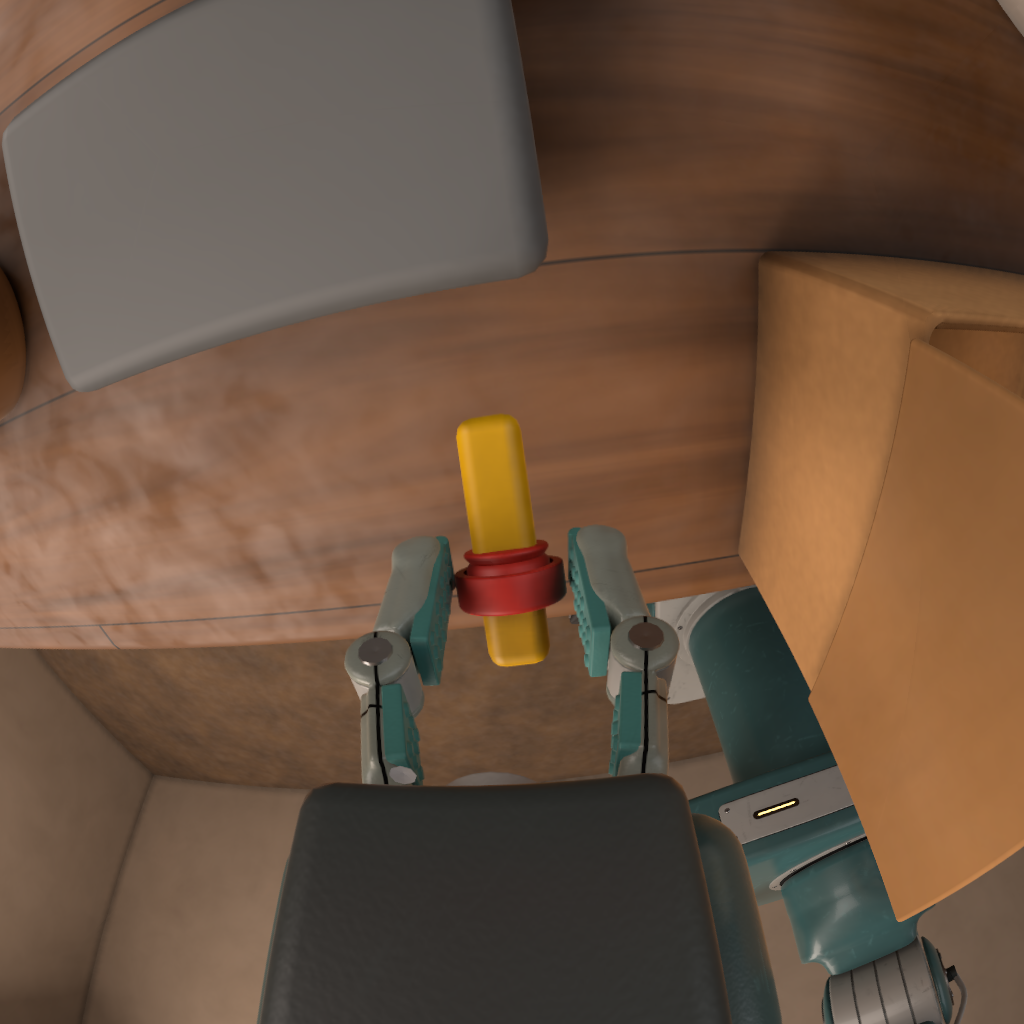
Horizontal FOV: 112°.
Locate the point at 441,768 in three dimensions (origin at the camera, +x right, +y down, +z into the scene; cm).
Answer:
(-26.0, 94.5, 175.9)

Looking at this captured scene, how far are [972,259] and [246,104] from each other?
27.2 cm

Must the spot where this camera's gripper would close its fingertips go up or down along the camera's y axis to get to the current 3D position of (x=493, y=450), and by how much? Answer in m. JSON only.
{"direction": "up", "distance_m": 0.030}

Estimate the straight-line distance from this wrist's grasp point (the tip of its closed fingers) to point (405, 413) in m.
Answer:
0.098

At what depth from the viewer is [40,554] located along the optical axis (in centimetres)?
22.3

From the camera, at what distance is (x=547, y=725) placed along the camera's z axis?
5.268ft

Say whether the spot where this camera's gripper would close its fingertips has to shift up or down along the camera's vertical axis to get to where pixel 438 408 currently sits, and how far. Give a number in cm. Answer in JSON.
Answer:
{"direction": "up", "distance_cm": 5.5}

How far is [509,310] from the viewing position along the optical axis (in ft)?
0.559

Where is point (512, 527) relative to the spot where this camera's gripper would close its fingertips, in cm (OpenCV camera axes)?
(0.0, -1.3, -0.2)

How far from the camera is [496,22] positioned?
0.071 m

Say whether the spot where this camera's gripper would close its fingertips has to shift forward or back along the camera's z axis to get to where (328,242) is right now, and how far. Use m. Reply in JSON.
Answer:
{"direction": "back", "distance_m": 0.023}

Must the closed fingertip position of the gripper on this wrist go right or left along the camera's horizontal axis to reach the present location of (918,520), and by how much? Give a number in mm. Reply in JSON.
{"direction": "right", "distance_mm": 93}

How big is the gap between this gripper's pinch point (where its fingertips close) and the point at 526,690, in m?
1.466

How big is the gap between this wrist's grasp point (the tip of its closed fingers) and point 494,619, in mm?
9

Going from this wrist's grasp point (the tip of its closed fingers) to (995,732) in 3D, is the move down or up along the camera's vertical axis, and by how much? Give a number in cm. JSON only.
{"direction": "down", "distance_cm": 2.7}

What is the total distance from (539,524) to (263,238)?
157 mm

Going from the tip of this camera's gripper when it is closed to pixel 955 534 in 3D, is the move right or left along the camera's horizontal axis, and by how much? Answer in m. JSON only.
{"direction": "right", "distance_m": 0.092}

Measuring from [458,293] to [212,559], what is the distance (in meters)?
0.172

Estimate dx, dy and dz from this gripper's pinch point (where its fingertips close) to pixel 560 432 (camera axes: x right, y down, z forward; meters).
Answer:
(0.019, -0.047, 0.078)

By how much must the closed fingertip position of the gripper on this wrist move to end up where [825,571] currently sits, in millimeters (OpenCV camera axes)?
(103, 3, 30)
